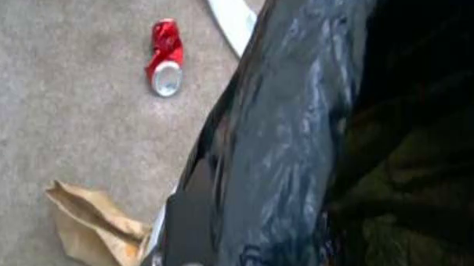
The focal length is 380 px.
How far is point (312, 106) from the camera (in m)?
0.078
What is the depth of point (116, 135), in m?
0.640
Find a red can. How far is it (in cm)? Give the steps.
Location: (164, 55)
Opposite edges: (151, 56), (183, 59)
Size in the image = sqrt((183 - 151)^2 + (59 - 56)^2) = 32 px
True size: about 6.0 cm
Depth = focal length * true size / size in the image = 380 * 6.0 / 32 = 71.2 cm
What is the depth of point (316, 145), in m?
0.078
